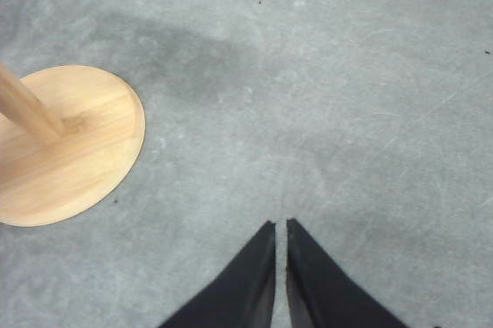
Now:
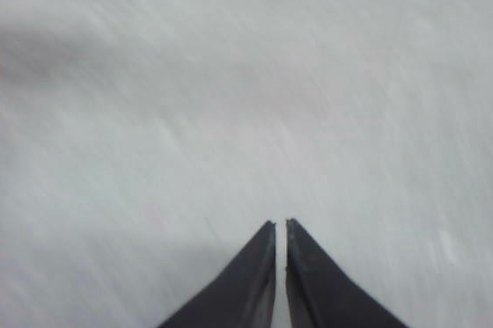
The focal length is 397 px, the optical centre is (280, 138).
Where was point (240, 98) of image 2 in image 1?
[390, 133]
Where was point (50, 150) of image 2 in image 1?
[211, 178]
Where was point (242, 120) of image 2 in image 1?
[390, 164]
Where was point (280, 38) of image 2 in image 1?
[441, 51]
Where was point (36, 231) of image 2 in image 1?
[202, 264]
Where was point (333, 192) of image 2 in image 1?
[483, 270]
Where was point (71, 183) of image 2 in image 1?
[229, 217]
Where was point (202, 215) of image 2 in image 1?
hidden
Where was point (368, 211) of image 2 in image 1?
out of view
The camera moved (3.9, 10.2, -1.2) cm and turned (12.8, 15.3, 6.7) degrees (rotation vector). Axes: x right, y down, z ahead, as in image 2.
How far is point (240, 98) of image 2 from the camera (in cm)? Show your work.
Match in image 1: (390, 133)
Lens distortion: small
With the camera's turn undone = (390, 133) rotated by (-12.8, -15.3, -6.7) degrees = (286, 215)
Parallax in y = 215 - 98 = 117 px
Pixels from centre = 215 - 138 = 77 px
Depth = (focal length * move down - pixels from centre * move ahead) / parallax = (397 * 10.2 - 77 * (-1.2)) / 117 = (4049.4 - (-92.4)) / 117 = 4141.8 / 117 = 35.4 cm
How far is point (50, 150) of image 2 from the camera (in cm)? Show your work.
Match in image 1: (211, 178)
Lens distortion: small
With the camera's turn undone = (211, 178) rotated by (-12.8, -15.3, -6.7) degrees = (98, 296)
Parallax in y = 296 - 150 = 146 px
Pixels from centre = 296 - 138 = 158 px
Depth = (focal length * move down - pixels from centre * move ahead) / parallax = (397 * 10.2 - 158 * (-1.2)) / 146 = (4049.4 - (-189.6)) / 146 = 4239 / 146 = 29.0 cm
